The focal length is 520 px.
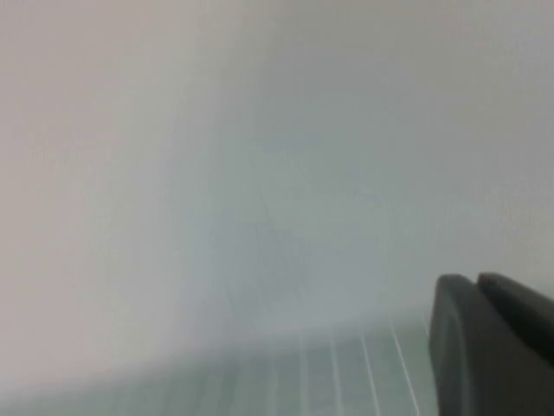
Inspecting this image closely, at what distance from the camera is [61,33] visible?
541 millimetres

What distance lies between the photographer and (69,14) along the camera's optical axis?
1.748ft

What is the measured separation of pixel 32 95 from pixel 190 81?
0.572ft

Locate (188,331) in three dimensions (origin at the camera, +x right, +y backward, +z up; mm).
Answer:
(-125, -752, -160)

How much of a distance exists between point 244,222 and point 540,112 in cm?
35.7

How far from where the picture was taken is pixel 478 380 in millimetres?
69

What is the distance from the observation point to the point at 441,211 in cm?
64.5

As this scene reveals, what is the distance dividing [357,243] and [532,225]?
21.6 centimetres

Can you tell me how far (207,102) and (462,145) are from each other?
0.952 feet

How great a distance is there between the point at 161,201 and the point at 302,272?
0.675 feet

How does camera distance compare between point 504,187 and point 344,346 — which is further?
point 344,346

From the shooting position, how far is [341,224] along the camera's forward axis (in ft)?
2.144

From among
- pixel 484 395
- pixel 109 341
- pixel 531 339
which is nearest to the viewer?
pixel 484 395

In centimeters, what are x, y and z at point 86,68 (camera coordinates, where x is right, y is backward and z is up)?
(-19.9, -55.6, 15.9)

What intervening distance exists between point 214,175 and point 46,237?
0.235 metres

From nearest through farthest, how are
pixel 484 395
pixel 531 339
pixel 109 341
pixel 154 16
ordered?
pixel 484 395, pixel 531 339, pixel 154 16, pixel 109 341

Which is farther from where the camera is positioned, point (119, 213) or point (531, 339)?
point (119, 213)

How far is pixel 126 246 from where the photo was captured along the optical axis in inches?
26.44

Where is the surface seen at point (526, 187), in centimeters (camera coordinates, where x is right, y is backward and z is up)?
(29.8, -62.9, 3.7)

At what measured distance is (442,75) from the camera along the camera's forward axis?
55.6cm

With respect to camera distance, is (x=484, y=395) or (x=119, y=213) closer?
(x=484, y=395)

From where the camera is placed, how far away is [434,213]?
2.125 feet

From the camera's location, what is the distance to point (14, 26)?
1.771 ft
